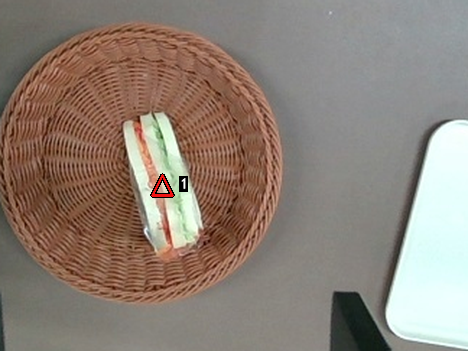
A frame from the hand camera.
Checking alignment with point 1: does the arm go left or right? I'm going with left.
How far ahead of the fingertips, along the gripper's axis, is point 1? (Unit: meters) Approx. 0.365 metres.
